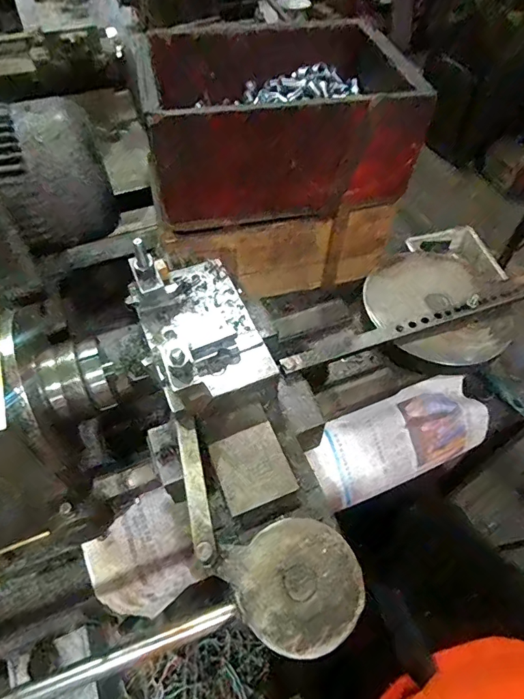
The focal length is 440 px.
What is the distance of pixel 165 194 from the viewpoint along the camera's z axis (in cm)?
56.7

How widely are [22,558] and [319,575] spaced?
1.188 feet

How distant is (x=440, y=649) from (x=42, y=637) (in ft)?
1.472

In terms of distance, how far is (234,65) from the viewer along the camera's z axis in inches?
25.96

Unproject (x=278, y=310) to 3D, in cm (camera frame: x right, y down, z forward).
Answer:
(2.7, -6.7, 74.9)

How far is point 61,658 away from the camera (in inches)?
19.88

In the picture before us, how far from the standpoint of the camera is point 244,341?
1.527ft

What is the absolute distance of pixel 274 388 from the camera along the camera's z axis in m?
0.487

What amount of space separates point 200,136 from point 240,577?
18.58 inches

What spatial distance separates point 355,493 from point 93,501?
1.052 ft

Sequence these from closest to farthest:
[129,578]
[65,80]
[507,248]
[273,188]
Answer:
[129,578], [273,188], [65,80], [507,248]

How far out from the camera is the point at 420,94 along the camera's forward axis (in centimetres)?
53.8

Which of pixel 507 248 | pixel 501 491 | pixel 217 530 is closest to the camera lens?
pixel 217 530

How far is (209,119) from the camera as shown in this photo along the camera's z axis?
50.8 cm

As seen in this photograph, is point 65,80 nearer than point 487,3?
Yes

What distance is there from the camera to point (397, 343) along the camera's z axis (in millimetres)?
533

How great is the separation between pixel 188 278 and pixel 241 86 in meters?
0.364

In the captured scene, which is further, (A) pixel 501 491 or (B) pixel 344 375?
(A) pixel 501 491

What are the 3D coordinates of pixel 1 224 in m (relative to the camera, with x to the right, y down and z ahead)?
(-0.306, -0.146, 0.518)

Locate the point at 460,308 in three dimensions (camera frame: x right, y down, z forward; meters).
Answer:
(0.248, -0.052, 0.552)

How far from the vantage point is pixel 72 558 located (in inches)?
20.81

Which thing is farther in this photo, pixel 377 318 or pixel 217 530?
pixel 377 318

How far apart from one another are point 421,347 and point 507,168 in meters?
2.234
